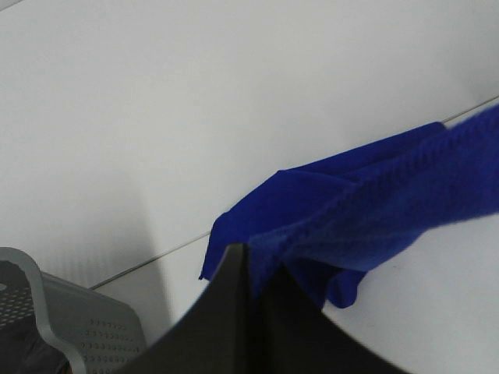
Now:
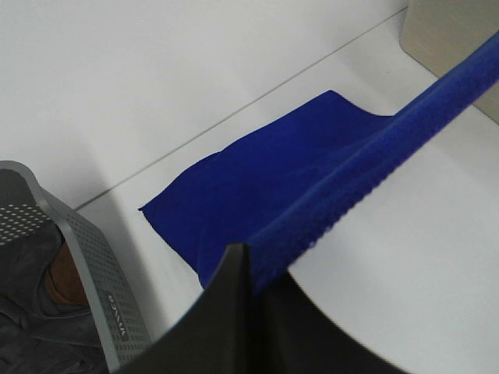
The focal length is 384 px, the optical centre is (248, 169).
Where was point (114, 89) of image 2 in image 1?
[179, 127]
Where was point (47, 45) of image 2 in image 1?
[114, 65]
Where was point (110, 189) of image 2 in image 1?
[158, 257]
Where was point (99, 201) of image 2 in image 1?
[142, 272]
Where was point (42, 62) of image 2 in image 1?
[105, 85]
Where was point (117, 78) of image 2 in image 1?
[185, 113]
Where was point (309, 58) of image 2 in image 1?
[438, 112]
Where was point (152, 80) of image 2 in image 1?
[225, 120]
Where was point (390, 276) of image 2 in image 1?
out of view
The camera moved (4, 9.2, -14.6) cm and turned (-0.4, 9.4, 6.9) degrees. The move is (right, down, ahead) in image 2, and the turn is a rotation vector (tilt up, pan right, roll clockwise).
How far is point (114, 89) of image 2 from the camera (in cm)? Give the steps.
Same point in image 1: (179, 127)
Lens distortion: small
With the camera's turn undone = (179, 127) rotated by (0.4, -9.4, -6.9) degrees = (106, 135)
Shift in y = 135 - 89 = 46 px
Pixels from centre = 135 - 169 = -34 px
Depth = (focal length * move down - pixels from centre * move ahead) / shift = (384 * 9.2 - (-34) * (-14.6)) / 46 = (3532.8 - 496.4) / 46 = 3036.4 / 46 = 66.0 cm
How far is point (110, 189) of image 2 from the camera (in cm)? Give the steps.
Same point in image 1: (158, 257)
Lens distortion: small
With the camera's turn undone = (158, 257) rotated by (0.4, -9.4, -6.9) degrees = (101, 273)
Shift in y = 273 - 189 = 84 px
Pixels from centre = 273 - 169 = 104 px
Depth = (focal length * move down - pixels from centre * move ahead) / shift = (384 * 9.2 - 104 * (-14.6)) / 84 = (3532.8 - (-1518.4)) / 84 = 5051.2 / 84 = 60.1 cm
